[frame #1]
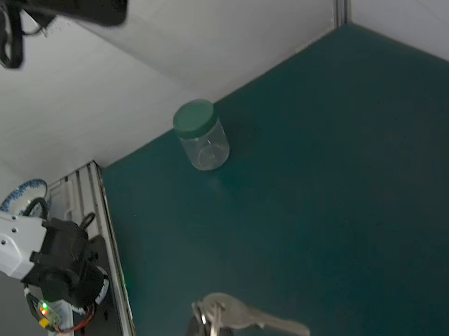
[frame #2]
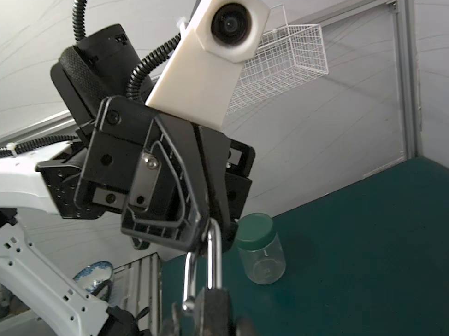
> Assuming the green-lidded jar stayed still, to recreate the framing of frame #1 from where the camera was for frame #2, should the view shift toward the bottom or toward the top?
toward the bottom
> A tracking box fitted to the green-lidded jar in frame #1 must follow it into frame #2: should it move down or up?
down
